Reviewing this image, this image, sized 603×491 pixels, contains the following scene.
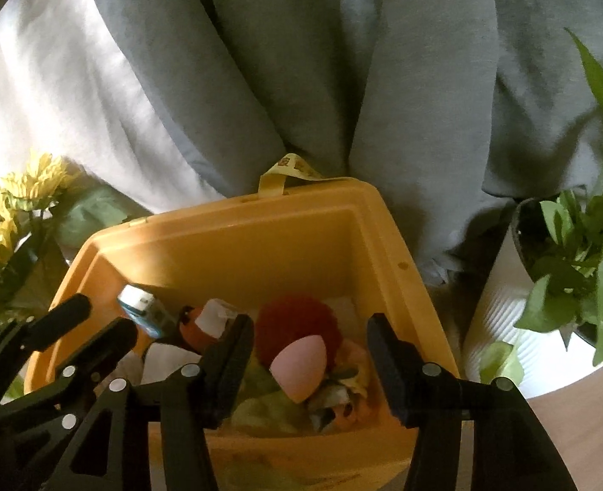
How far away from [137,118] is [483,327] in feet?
1.288

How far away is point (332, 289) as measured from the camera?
263mm

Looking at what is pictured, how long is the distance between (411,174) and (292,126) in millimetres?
99

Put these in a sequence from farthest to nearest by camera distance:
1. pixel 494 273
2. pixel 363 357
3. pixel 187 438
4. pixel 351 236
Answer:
pixel 351 236 > pixel 363 357 > pixel 494 273 > pixel 187 438

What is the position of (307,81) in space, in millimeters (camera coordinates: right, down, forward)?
(3, -119, 163)

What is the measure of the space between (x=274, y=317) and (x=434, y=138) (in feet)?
0.600

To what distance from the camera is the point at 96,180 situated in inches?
8.76

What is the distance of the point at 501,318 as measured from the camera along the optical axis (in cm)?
12.7

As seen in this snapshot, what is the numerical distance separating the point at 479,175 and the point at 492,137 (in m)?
0.080

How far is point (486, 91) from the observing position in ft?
0.359

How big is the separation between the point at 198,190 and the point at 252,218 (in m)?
0.133

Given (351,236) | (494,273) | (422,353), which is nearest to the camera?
(422,353)

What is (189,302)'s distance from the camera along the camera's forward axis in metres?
0.265

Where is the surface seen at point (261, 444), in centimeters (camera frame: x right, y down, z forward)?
(-1.7, 7.8, 8.0)

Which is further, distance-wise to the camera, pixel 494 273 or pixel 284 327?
pixel 284 327

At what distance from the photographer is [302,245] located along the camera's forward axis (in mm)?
226

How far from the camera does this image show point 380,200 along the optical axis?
0.183 meters

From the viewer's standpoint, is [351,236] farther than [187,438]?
Yes

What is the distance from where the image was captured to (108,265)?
0.726ft

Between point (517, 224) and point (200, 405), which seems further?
point (517, 224)

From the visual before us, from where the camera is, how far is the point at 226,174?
219 millimetres

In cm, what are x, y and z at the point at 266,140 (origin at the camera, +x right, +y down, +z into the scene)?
(-2.8, -8.3, 19.6)

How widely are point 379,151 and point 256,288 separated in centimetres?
17.0
